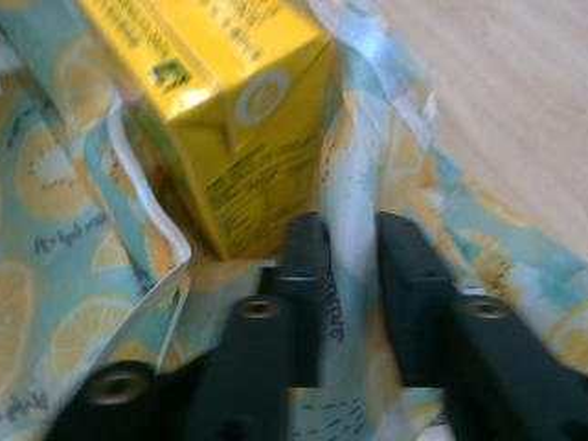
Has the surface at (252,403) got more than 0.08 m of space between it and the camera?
no
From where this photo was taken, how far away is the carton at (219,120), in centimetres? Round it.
9
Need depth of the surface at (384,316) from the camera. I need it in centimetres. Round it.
9
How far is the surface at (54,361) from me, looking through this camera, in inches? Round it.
5
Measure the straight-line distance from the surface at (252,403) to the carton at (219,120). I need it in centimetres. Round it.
6
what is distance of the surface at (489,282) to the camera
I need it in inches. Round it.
6
